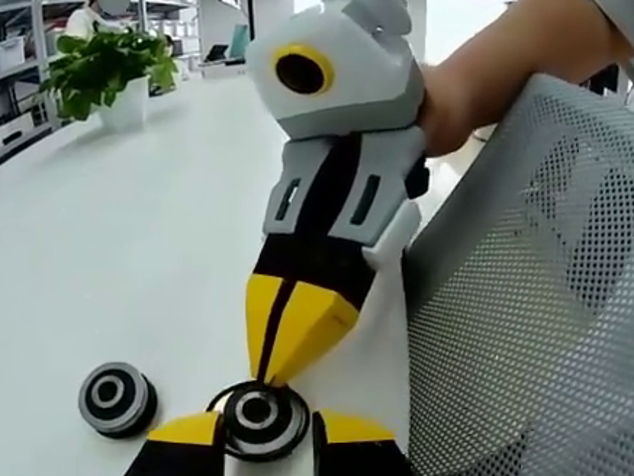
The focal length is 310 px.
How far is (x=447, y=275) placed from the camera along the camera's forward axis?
0.212m

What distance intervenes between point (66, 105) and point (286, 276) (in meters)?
0.774

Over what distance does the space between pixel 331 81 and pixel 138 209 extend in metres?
0.269

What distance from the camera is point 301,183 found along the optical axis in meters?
0.159

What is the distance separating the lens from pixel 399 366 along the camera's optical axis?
165mm

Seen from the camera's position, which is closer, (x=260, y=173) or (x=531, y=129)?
(x=531, y=129)

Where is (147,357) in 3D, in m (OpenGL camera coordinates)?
(-0.102, -0.071, -0.156)

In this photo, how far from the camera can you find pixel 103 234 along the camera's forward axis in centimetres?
26.0

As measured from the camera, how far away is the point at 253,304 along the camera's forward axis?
0.444 ft

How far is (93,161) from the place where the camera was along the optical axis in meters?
0.454

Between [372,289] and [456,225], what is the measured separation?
8.2 cm

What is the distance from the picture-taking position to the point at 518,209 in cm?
16.8

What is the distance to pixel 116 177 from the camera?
14.91 inches

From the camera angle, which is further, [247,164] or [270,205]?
[247,164]

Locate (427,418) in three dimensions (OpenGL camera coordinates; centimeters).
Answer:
(6.7, -10.2, -14.9)

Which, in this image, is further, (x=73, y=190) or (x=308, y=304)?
(x=73, y=190)

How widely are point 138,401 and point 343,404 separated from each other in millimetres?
107
